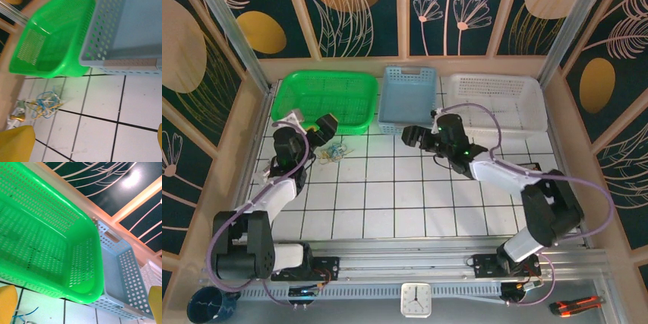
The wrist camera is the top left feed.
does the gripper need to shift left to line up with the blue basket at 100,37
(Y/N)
N
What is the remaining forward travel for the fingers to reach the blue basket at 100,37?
approx. 0.23 m
